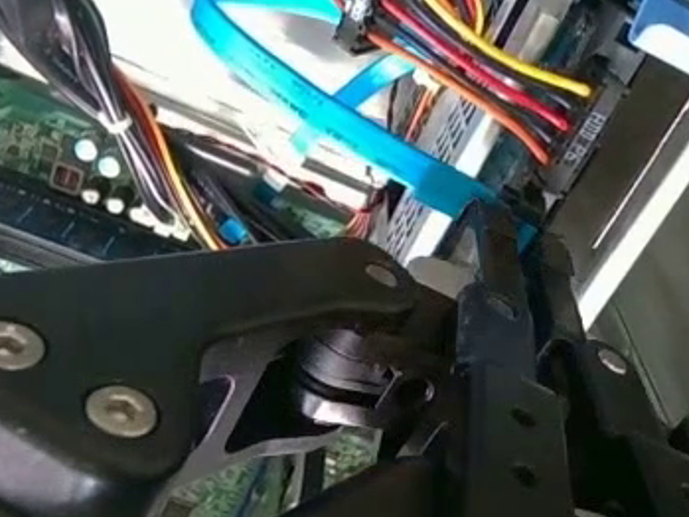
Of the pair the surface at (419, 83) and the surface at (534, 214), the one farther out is the surface at (419, 83).
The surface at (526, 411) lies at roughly 3.5 inches from the camera.
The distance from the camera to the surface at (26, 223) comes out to 11.8 inches.
